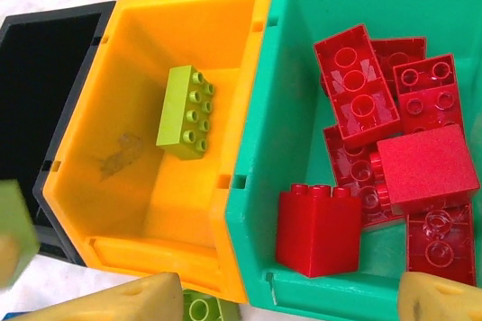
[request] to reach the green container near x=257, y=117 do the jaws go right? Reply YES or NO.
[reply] NO
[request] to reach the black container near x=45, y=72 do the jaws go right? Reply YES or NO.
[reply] NO
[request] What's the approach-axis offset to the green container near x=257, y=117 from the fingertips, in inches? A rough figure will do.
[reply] 4 in
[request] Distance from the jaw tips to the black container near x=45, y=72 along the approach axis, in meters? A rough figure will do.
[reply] 0.25 m
